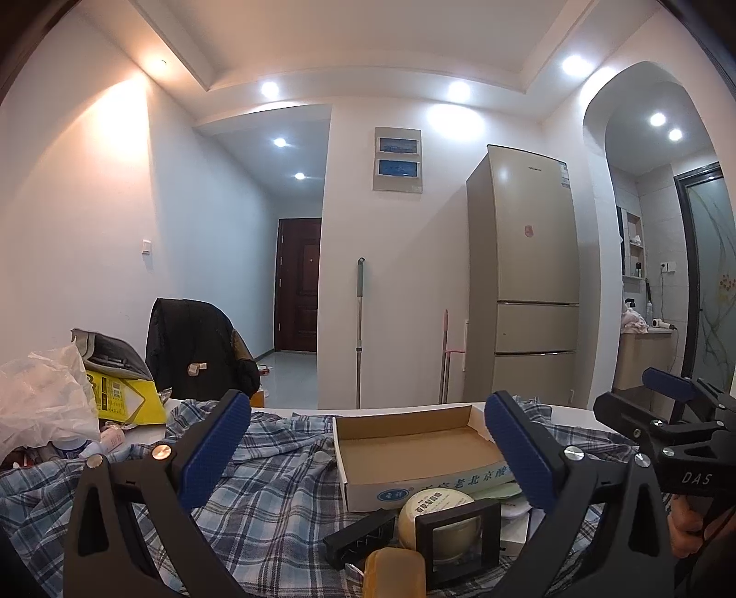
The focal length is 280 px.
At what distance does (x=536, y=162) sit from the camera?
1175mm

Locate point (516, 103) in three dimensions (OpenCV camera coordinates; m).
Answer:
(1.136, -1.585, 1.499)

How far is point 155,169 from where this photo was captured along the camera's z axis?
4.670 feet

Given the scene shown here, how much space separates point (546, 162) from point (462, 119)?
32.76 inches

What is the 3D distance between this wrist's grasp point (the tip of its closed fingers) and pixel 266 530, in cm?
21.2

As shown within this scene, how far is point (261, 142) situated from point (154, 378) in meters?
2.365

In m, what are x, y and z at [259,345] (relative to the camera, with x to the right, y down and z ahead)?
(-1.543, 0.490, 3.775)

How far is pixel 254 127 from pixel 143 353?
2029mm

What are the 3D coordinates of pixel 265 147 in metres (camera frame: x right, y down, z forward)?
(-1.067, -1.696, 2.447)

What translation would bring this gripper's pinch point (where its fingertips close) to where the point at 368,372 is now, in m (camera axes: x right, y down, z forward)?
(0.003, 0.349, 1.599)

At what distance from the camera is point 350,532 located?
180mm

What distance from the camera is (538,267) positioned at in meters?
1.206

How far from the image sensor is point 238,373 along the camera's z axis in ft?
4.426

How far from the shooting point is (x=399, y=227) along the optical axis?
1.716 metres

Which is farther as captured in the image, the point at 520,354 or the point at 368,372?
the point at 368,372

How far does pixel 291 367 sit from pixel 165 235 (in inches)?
92.37

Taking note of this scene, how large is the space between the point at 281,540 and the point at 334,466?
157 millimetres

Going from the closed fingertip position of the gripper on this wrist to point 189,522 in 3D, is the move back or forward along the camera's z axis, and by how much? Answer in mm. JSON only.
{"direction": "back", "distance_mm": 91}

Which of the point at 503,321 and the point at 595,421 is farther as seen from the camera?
the point at 503,321

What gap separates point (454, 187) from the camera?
168.9 cm

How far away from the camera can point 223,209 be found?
2580 millimetres

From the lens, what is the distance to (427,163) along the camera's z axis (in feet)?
5.537

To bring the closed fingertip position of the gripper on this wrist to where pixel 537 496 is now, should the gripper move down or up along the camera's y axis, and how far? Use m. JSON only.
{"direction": "down", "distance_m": 0.021}

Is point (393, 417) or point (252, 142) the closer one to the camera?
point (393, 417)

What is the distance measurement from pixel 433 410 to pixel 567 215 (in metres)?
1.393

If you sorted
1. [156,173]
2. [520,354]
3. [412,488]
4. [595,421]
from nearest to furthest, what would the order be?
[412,488] → [595,421] → [520,354] → [156,173]

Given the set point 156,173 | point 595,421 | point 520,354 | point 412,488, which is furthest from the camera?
point 156,173
